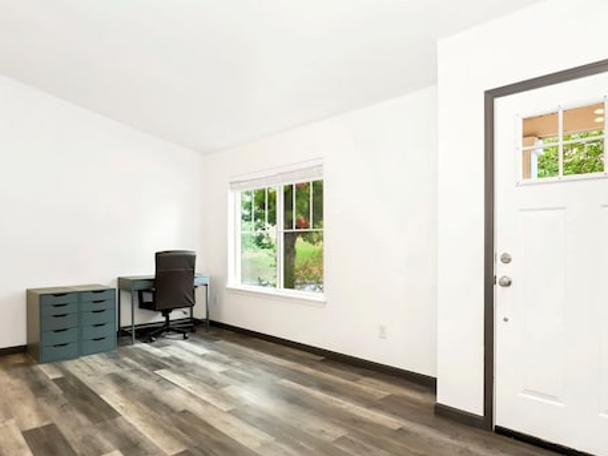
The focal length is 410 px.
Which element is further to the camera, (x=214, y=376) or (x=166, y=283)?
(x=166, y=283)

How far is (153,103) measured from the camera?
14.9 feet

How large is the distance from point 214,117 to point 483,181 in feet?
10.3

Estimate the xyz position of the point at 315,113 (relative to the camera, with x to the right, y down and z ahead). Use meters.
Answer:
(0.12, -1.16, 4.14)

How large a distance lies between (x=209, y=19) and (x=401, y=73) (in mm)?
1499

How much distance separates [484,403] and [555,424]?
39 cm

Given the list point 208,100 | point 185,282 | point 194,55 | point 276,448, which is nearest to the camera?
point 276,448

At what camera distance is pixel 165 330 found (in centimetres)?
521

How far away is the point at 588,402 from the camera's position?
2.15 metres

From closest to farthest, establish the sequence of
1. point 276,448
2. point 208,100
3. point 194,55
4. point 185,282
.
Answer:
1. point 276,448
2. point 194,55
3. point 208,100
4. point 185,282

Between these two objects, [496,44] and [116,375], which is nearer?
[496,44]

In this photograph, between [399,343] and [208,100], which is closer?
[399,343]

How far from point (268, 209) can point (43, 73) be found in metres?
2.75

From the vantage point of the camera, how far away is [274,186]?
16.3ft

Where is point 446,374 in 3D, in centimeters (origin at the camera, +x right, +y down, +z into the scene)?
(97, 99, 273)

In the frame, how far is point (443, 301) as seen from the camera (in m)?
2.78

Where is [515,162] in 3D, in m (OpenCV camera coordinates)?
(1.29, -0.40, 2.47)

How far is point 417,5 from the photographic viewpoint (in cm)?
251

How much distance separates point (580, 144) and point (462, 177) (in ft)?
2.23

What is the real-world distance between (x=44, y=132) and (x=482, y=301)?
483 centimetres

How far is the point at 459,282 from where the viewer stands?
2703mm

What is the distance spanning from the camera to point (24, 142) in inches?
179

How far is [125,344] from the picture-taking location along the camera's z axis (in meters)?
4.72
